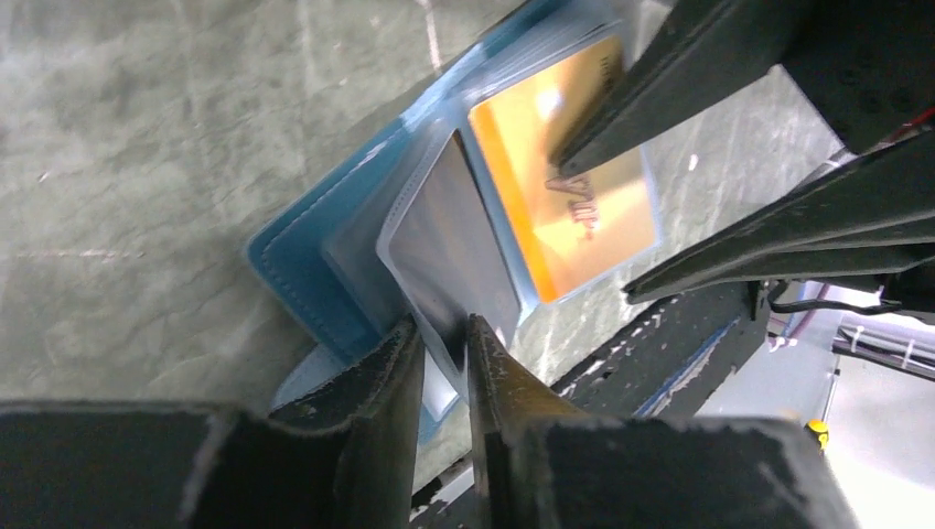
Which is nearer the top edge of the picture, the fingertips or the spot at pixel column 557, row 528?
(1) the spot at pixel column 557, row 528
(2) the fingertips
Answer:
2
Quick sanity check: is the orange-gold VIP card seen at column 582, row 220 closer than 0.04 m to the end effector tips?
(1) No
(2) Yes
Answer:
1
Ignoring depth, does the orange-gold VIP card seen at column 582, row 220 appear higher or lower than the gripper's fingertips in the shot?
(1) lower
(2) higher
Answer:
2
